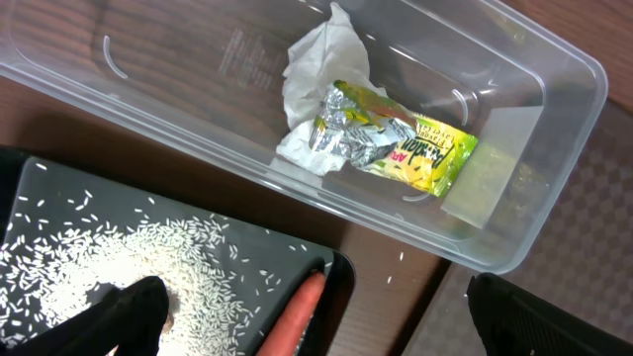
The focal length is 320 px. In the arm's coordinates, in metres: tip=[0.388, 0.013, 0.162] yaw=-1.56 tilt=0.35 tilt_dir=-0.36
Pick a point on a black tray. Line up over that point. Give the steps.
Black tray: at (55, 184)
Spot straight below the gripper: (290, 193)
Offset right in the picture ≈ -0.177 m
Offset up in the picture ≈ 0.009 m
Picture right, in the arm's axes = (cos(yaw), sin(yaw)) = (cos(-1.56), sin(-1.56)) = (0.011, -1.000)
Picture up, in the arm's axes = (-sin(yaw), cos(yaw)) = (1.000, 0.011)
Move = offset right · picture right + offset up · picture up = -0.177 · (0.011, -1.000) + 0.009 · (1.000, 0.011) = (0.007, 0.177) m
New position = tip + move = (0.388, 0.013) + (0.007, 0.177) = (0.395, 0.190) m
Distance to move = √(0.007² + 0.177²) = 0.177 m
Lined up before moving (within 0.02 m)? 0.177 ≥ 0.02, so no
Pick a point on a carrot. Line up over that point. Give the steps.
Carrot: at (284, 336)
Spot straight below the gripper: (290, 193)
Offset right in the picture ≈ -0.006 m
Offset up in the picture ≈ -0.112 m
Picture right, in the arm's axes = (cos(yaw), sin(yaw)) = (cos(-1.56), sin(-1.56)) = (0.011, -1.000)
Picture up, in the arm's axes = (-sin(yaw), cos(yaw)) = (1.000, 0.011)
Move = offset right · picture right + offset up · picture up = -0.006 · (0.011, -1.000) + (-0.112) · (1.000, 0.011) = (-0.112, 0.005) m
New position = tip + move = (0.388, 0.013) + (-0.112, 0.005) = (0.276, 0.018) m
Distance to move = √((-0.112)² + 0.005²) = 0.112 m
Lined up before moving (within 0.02 m)? 0.112 ≥ 0.02, so no
